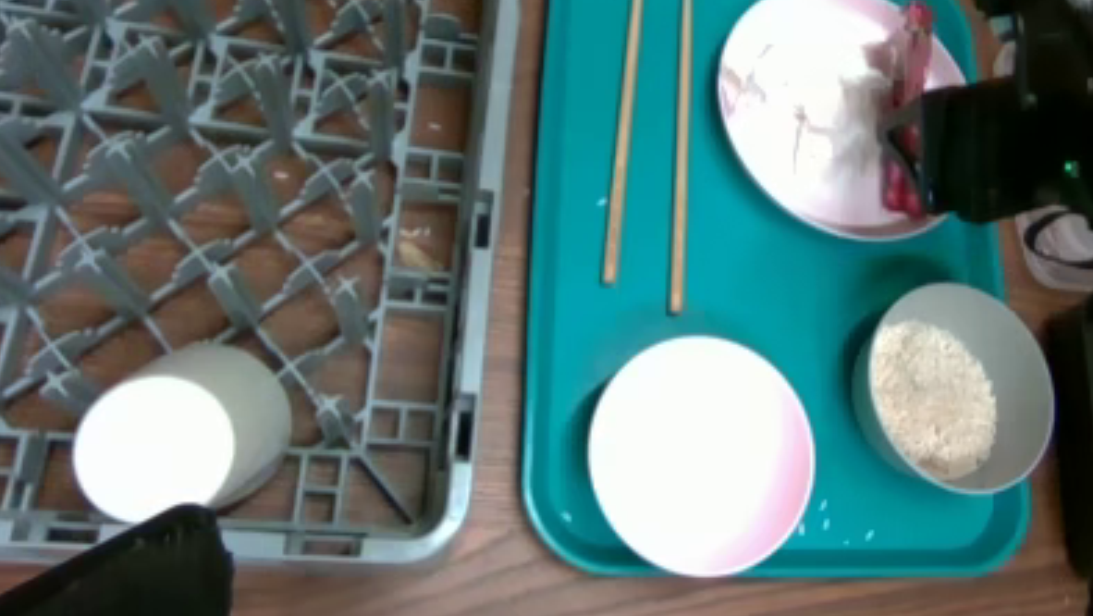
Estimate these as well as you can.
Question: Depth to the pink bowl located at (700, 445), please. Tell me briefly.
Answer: Depth: 48.2 centimeters.

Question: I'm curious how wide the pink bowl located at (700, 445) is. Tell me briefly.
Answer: I'd put it at 11.9 centimeters.

